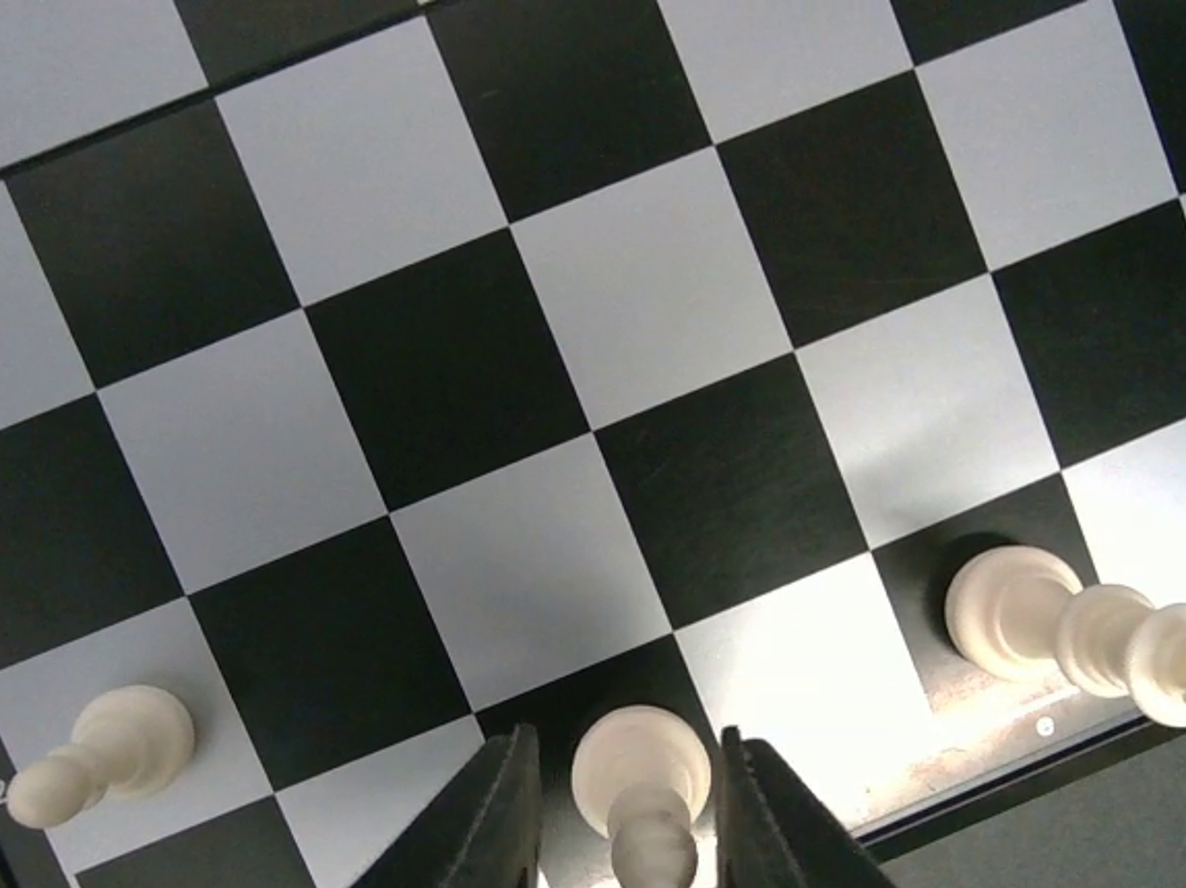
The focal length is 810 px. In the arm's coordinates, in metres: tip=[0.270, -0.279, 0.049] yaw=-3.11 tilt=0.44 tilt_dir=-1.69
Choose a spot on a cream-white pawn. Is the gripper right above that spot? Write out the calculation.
Cream-white pawn: pixel (133, 738)
Spot straight below the gripper: (628, 775)
Error right in the image ≈ -0.066 m
Error up in the image ≈ 0.001 m
Image right, in the arm's axes = (cos(yaw), sin(yaw)) = (cos(-3.11), sin(-3.11)) = (-1.000, -0.032)
Image up, in the arm's axes = (-sin(yaw), cos(yaw)) = (0.032, -1.000)
Move = error right * image right + error up * image up = -0.066 * (-1.000, -0.032) + 0.001 * (0.032, -1.000) = (0.066, 0.001) m
Target = tip + move = (0.270, -0.279) + (0.066, 0.001) = (0.336, -0.278) m
Distance to move = sqrt(0.066^2 + 0.001^2) = 0.066 m
Lined up (within 0.02 m)? 0.066 >= 0.02, so no
